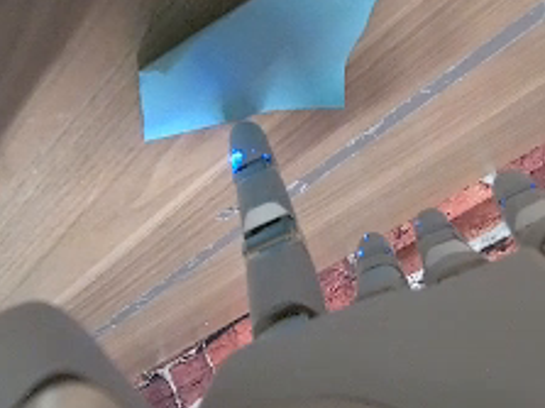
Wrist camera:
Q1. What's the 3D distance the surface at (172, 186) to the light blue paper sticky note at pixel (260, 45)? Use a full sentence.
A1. The surface at (172, 186) and the light blue paper sticky note at pixel (260, 45) sit about 100 millimetres from each other.

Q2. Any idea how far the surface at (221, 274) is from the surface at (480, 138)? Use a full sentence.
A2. The real-world distance between the surface at (221, 274) and the surface at (480, 138) is approximately 223 millimetres.

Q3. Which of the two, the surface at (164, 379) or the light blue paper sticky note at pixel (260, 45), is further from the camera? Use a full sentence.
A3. Comparing the surface at (164, 379) with the light blue paper sticky note at pixel (260, 45), the object at greater depth is the surface at (164, 379).

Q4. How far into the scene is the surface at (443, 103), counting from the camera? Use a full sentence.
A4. In this image, the depth of the surface at (443, 103) is roughly 284 millimetres.

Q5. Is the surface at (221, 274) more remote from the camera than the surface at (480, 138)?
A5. Yes

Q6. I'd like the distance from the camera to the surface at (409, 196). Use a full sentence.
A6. Seen from the camera, the surface at (409, 196) lies at a depth of 461 millimetres.

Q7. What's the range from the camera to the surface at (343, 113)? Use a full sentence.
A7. The distance from the camera to the surface at (343, 113) is 245 millimetres.

